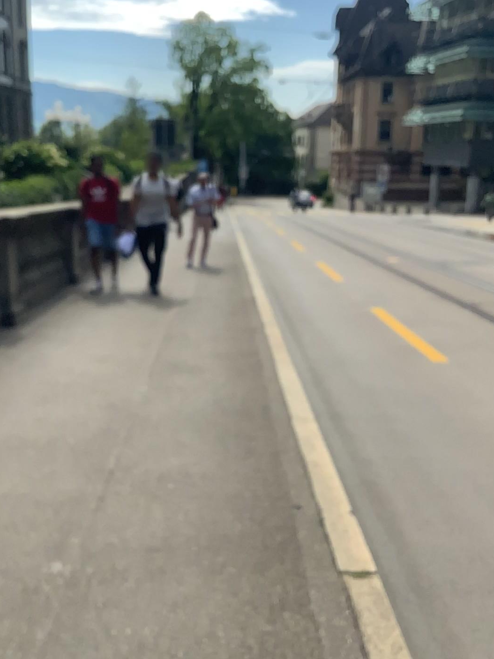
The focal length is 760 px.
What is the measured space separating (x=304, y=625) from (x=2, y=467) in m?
1.75

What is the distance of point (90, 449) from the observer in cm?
381

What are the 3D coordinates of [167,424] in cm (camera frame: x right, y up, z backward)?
(-44, -53, -422)

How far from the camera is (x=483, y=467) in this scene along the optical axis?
4.10m

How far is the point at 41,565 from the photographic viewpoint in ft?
8.91

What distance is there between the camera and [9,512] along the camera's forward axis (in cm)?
310

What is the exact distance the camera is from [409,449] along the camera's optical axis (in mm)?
4270

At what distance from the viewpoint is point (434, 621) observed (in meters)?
2.65

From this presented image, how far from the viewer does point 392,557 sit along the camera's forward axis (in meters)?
3.08

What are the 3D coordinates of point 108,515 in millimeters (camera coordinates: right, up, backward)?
(-572, -768, -3117)

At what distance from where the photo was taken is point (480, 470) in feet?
13.3

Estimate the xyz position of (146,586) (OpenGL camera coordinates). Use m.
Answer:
(-0.35, -0.88, -2.61)

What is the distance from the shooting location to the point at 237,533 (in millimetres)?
3012

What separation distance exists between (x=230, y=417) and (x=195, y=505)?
1182 mm
